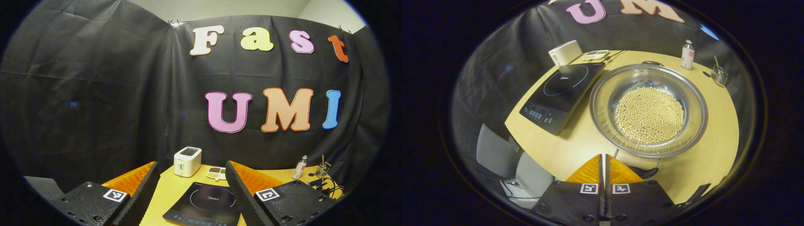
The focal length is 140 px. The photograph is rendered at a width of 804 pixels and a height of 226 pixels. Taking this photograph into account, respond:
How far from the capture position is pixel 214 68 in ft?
2.79

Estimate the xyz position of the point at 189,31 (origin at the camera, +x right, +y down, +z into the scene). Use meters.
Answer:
(-0.084, -0.752, 0.891)

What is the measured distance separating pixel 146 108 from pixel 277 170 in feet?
3.37

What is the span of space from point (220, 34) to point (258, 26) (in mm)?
299

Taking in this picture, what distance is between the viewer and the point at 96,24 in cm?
33.5

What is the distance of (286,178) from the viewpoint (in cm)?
61.9

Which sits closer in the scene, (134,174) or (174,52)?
(134,174)

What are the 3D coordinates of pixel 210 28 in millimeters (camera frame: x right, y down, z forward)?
(80, -729, 824)

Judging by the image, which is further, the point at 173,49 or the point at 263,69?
the point at 173,49

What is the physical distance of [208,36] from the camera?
2.745 feet

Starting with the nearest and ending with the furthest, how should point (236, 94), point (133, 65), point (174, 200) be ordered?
1. point (174, 200)
2. point (133, 65)
3. point (236, 94)

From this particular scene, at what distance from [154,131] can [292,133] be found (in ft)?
3.16

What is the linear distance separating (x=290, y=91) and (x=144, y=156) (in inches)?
42.87

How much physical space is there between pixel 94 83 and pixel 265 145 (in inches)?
40.61

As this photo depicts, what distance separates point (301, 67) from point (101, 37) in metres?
1.16

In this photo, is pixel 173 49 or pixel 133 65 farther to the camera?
pixel 173 49

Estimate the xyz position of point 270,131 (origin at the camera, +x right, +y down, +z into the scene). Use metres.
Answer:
(0.435, 0.142, 0.752)

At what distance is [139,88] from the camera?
29.03 inches

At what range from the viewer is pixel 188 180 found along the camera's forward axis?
0.69 metres

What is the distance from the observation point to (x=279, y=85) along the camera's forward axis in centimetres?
70.9

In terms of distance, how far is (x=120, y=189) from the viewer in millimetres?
76

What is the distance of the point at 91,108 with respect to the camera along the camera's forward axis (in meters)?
0.45

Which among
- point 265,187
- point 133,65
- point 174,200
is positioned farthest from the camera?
point 133,65
